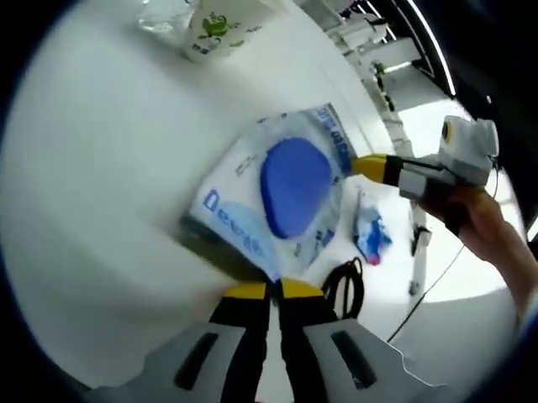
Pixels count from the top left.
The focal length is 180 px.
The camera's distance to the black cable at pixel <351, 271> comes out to 21 centimeters.
